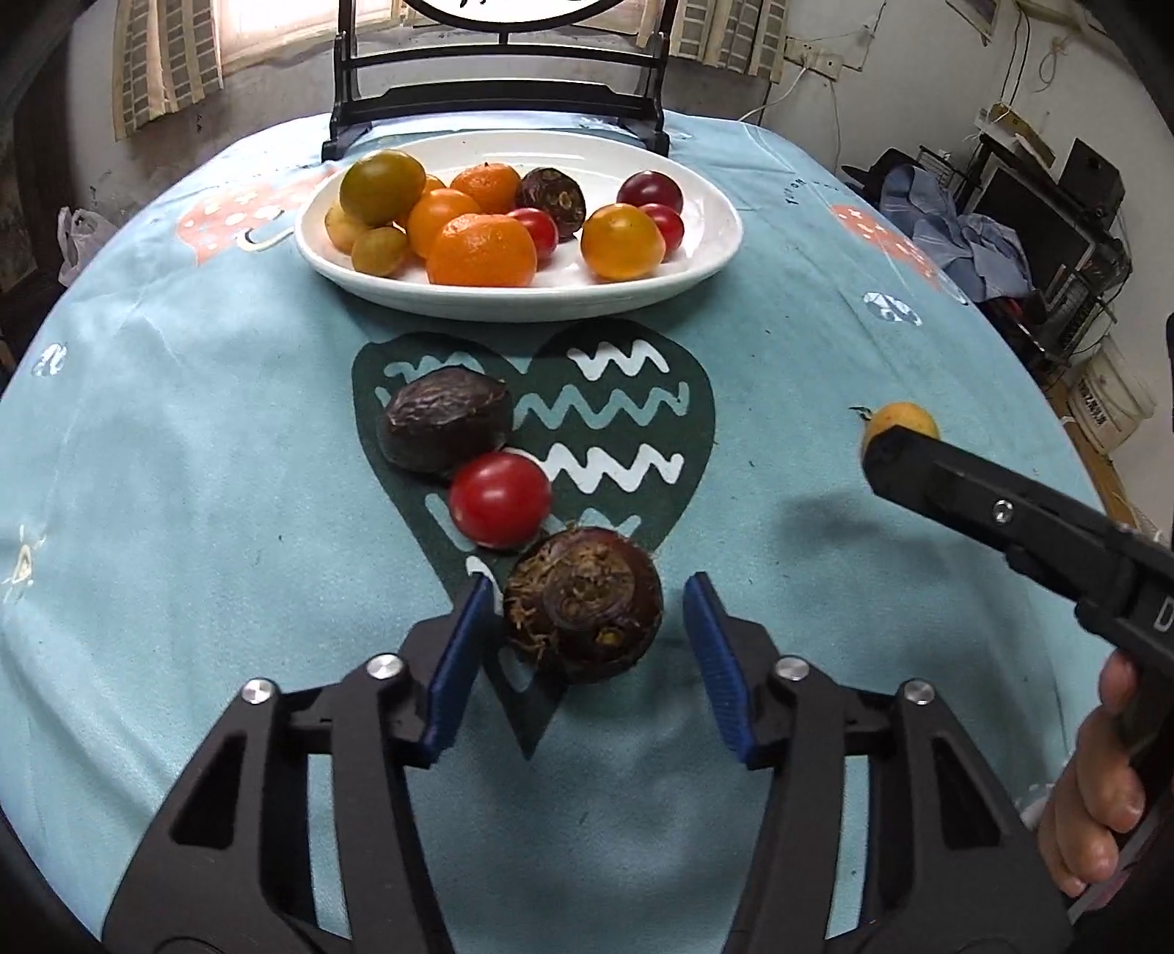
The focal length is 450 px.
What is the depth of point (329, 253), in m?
0.18
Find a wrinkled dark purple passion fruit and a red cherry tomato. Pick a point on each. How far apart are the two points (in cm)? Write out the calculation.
Wrinkled dark purple passion fruit: pixel (445, 425), depth ≈ 12.3 cm
Red cherry tomato: pixel (500, 500), depth ≈ 11.8 cm
Gap in the image plane ≈ 2.7 cm
Depth gap = 12.3 − 11.8 = 0.5 cm
Distance = √(gap in the image plane² + depth gap²) = √(2.7² + 0.5²) = 2.7 cm
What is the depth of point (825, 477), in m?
0.17
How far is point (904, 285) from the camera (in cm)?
28.4
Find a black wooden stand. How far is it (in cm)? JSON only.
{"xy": [499, 95], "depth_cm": 36.1}
